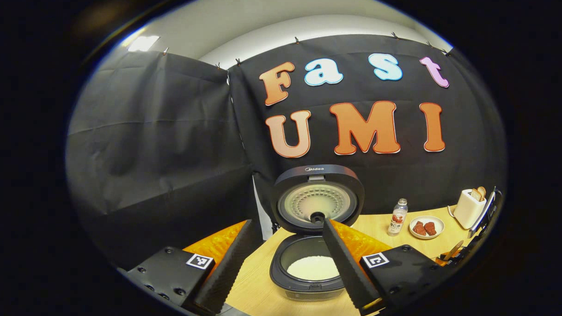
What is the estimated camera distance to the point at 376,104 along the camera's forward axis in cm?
61.4

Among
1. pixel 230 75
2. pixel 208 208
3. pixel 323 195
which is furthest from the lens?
pixel 230 75

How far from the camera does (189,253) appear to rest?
0.199ft

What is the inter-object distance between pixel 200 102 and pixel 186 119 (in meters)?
0.22

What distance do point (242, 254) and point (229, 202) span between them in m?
0.94

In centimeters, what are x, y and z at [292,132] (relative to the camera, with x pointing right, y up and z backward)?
(7.4, 19.1, -95.2)

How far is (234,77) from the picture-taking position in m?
1.15

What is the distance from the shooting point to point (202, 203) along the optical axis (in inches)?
28.36

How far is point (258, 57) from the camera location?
39.49 inches

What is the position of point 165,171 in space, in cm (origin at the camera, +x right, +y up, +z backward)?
(-56.6, -6.8, -55.5)

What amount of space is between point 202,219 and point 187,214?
110 millimetres

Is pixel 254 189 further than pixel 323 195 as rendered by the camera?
Yes

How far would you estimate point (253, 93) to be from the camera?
43.21 inches

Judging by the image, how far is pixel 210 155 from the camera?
33.85 inches

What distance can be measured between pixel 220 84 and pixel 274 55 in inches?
21.68

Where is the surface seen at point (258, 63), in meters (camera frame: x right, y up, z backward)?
(-0.201, 0.929, -1.012)

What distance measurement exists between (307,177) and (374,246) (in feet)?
0.78

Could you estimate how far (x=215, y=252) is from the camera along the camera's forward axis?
75mm

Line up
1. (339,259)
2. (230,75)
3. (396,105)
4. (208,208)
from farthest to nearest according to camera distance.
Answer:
(230,75) > (208,208) > (396,105) > (339,259)

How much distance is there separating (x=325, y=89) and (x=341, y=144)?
0.39 metres

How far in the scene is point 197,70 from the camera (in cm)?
84.3

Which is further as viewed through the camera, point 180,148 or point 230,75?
point 230,75

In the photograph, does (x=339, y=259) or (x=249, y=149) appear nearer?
(x=339, y=259)
